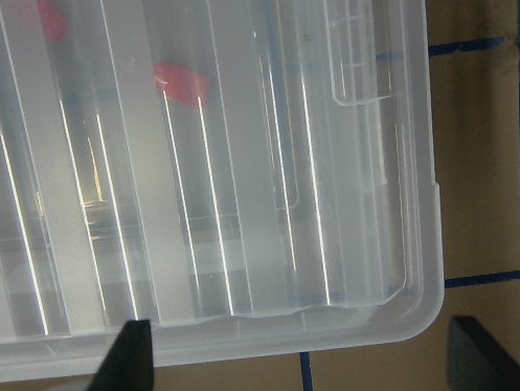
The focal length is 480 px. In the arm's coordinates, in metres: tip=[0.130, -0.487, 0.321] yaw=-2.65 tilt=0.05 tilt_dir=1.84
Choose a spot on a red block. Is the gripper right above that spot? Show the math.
Red block: at (182, 85)
Going straight down, the gripper lands at: (277, 166)
Error right in the image ≈ -0.075 m
Error up in the image ≈ 0.081 m
Image right, in the arm's axes = (cos(yaw), sin(yaw)) = (cos(-2.65), sin(-2.65)) = (-0.882, -0.472)
Image up, in the arm's axes = (-sin(yaw), cos(yaw)) = (0.472, -0.882)
Move = error right * image right + error up * image up = -0.075 * (-0.882, -0.472) + 0.081 * (0.472, -0.882) = (0.104, -0.036) m
New position = tip + move = (0.130, -0.487) + (0.104, -0.036) = (0.234, -0.523) m
Length of the move = sqrt(0.104^2 + (-0.036)^2) = 0.110 m
Lined up (within 0.02 m)? 0.110 >= 0.02, so no
